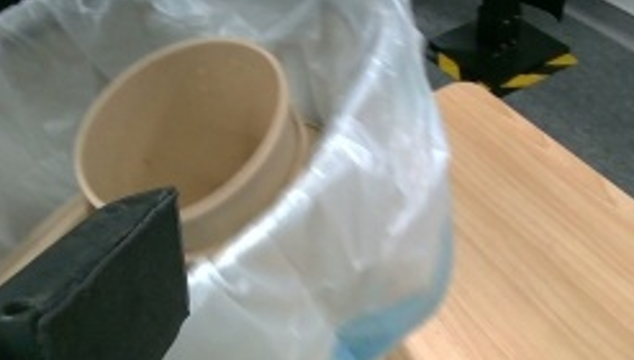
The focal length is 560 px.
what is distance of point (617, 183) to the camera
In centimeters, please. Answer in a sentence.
Point (617, 183) appears at a camera distance of 120.9 centimeters.
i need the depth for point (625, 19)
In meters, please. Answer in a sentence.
The distance between the lens and point (625, 19) is 1.519 meters.
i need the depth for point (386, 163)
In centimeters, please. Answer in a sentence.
Point (386, 163) has a depth from the camera of 19.3 centimeters.
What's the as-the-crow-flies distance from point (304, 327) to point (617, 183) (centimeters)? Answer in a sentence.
Between point (304, 327) and point (617, 183), the distance is 123.4 centimeters.
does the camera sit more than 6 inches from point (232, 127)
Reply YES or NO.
YES
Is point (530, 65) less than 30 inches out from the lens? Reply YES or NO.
NO
